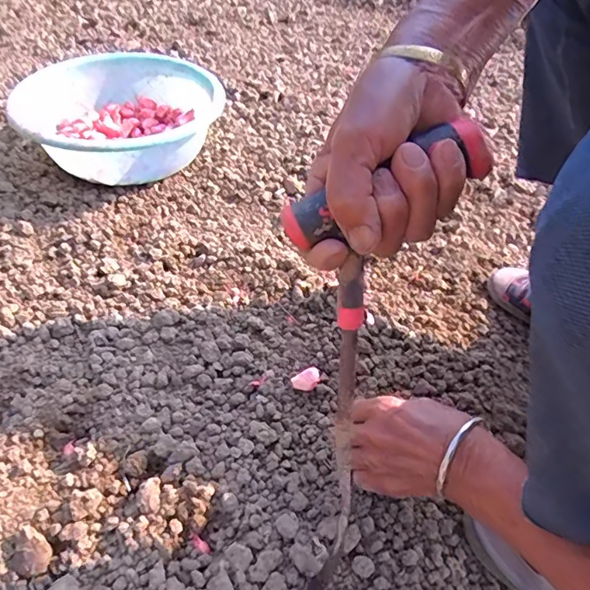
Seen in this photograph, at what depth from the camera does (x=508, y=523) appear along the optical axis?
0.309m

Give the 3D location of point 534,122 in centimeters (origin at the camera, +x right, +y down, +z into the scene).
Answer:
(26.8, -19.3, 53.4)

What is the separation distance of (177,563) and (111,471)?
3.92 inches

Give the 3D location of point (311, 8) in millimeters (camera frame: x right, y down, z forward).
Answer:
(58, -991, 1652)

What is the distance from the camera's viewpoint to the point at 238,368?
51.3cm

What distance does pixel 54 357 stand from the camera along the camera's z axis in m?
0.520

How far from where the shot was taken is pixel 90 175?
73.0 centimetres

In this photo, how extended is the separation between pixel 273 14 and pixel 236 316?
1.369 m

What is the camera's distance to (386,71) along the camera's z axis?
0.251m

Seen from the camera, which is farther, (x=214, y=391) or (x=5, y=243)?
(x=5, y=243)

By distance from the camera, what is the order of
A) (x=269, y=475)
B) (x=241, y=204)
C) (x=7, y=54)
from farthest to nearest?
(x=7, y=54)
(x=241, y=204)
(x=269, y=475)

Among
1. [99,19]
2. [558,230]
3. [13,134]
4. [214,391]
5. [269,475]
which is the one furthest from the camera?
[99,19]

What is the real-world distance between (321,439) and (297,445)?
24 millimetres

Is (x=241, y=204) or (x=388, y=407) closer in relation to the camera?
(x=388, y=407)

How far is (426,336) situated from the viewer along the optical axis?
570 millimetres

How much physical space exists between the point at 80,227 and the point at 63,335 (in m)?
0.189

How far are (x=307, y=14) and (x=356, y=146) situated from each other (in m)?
1.607

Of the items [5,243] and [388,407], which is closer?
[388,407]

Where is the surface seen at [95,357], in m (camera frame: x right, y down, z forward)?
(-0.219, 0.068, 0.518)

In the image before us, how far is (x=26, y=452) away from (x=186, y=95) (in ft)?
2.195

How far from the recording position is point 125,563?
0.372 m

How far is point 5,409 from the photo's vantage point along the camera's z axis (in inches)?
18.68

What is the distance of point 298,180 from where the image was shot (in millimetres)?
791
